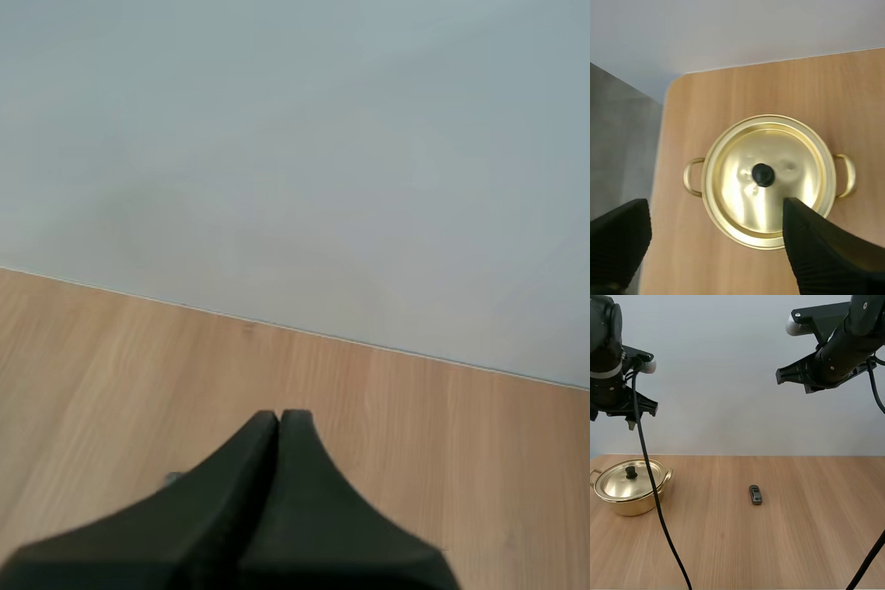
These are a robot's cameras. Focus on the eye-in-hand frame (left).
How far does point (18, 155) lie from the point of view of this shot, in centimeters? Approximately 38.4 cm
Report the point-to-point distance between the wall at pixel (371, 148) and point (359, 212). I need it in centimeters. Approximately 5.8 cm
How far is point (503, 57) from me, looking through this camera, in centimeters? Approximately 23.9 cm
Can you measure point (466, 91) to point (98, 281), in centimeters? Approximately 41.4 cm
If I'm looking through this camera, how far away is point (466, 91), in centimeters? Approximately 25.9 cm
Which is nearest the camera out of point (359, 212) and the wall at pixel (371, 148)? The wall at pixel (371, 148)
